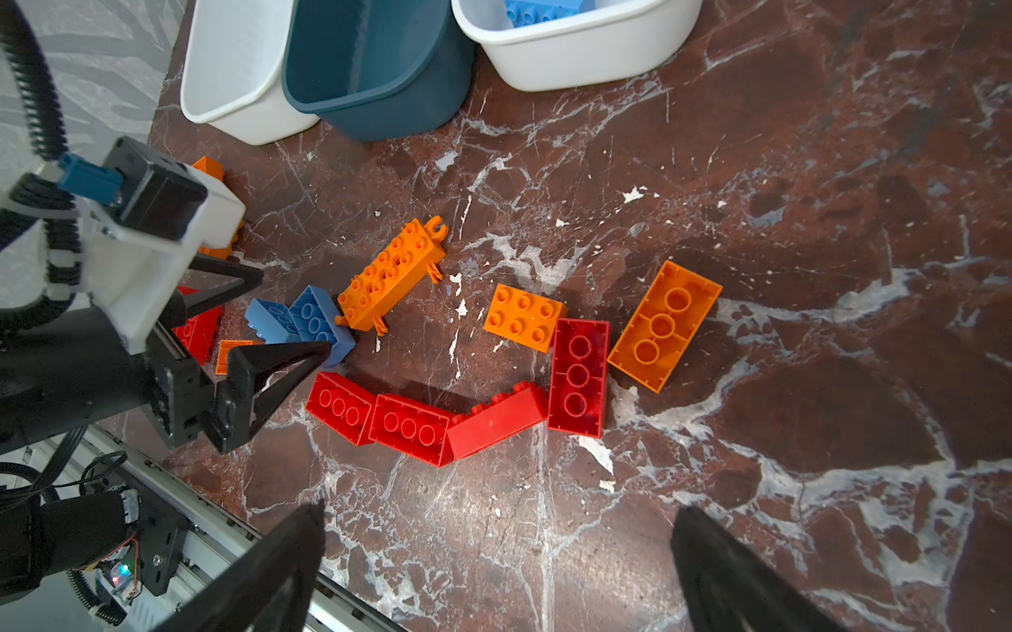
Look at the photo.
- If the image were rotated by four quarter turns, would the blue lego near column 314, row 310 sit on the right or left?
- left
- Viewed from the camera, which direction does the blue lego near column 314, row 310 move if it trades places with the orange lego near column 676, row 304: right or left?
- right
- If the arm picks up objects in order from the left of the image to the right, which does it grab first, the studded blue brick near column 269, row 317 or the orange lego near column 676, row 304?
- the studded blue brick
